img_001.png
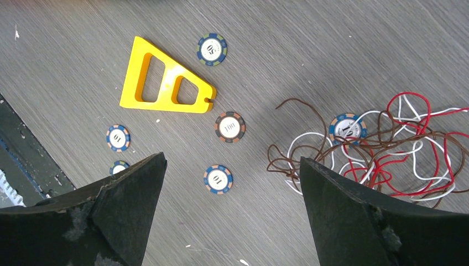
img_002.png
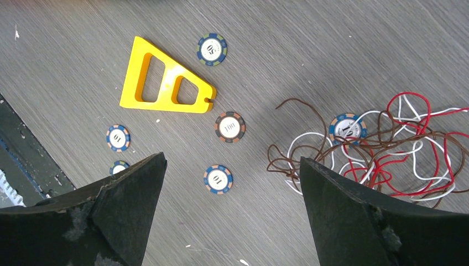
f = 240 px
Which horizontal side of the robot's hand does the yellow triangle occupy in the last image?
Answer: Left
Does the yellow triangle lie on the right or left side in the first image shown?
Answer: Left
